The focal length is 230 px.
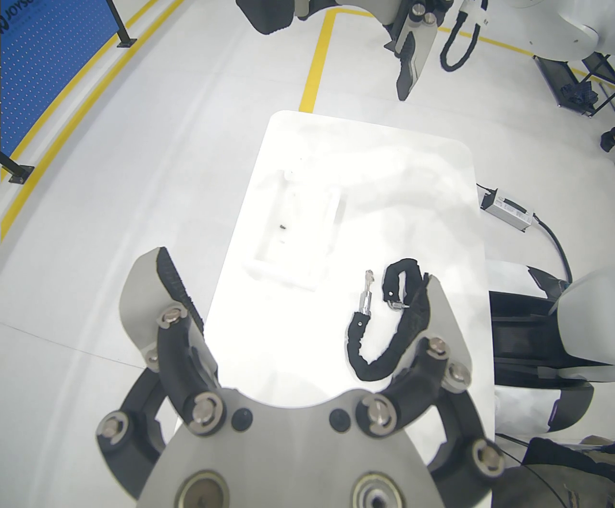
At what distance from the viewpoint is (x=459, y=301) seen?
493mm

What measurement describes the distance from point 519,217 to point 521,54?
218.6 cm

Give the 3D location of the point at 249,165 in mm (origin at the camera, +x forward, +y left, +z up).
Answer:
(1399, 275, 565)

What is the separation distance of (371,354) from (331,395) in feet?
0.36

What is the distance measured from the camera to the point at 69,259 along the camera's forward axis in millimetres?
1185

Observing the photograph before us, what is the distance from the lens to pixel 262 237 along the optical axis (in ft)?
1.69

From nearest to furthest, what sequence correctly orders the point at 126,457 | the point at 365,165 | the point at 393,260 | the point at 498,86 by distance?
the point at 126,457 → the point at 393,260 → the point at 365,165 → the point at 498,86

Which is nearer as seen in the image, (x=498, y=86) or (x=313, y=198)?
(x=313, y=198)

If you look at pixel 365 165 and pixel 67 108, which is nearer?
pixel 365 165

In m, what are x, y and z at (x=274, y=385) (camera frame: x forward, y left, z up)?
(0.430, 0.038, -0.240)

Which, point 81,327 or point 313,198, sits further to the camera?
point 81,327

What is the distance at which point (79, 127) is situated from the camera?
152.9 cm

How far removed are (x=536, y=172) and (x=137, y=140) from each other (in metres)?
2.71

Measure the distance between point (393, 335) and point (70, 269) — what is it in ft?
5.16

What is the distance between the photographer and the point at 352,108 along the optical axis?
1599 millimetres

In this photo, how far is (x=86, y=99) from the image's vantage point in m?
1.62

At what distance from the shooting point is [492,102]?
167.9 cm

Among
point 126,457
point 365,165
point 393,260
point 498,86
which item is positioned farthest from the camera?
point 498,86

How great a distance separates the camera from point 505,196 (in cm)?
129.3

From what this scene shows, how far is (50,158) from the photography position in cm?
143.7

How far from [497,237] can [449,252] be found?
108.2 centimetres

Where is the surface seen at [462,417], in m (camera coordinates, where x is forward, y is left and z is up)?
(0.066, -0.052, -0.049)

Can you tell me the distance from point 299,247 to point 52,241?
156.5 centimetres
